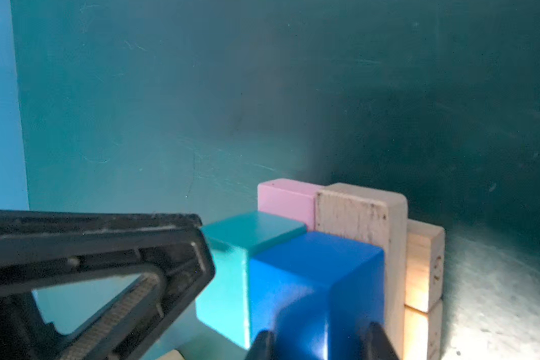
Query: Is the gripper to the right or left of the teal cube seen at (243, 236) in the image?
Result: right
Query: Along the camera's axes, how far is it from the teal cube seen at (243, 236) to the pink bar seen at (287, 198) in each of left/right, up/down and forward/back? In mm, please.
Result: 13 to the right / 9 up / 18 forward
